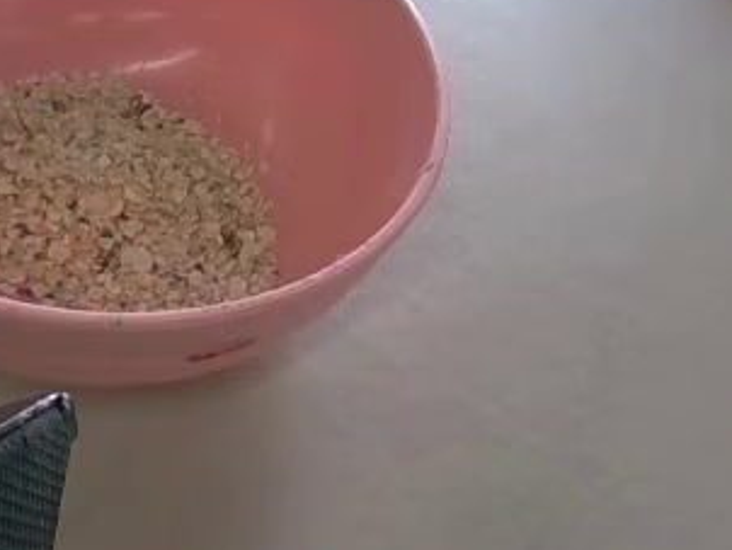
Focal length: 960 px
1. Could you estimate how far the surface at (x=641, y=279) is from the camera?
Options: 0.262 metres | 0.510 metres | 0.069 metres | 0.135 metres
0.262 metres
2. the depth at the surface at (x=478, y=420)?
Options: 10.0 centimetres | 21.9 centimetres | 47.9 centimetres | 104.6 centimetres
21.9 centimetres
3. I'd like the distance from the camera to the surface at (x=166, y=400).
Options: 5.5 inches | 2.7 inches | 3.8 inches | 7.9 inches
7.9 inches
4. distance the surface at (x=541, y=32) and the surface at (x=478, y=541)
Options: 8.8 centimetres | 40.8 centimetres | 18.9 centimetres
18.9 centimetres
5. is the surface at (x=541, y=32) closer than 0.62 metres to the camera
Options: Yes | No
Yes
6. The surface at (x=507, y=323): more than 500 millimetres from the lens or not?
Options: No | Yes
No
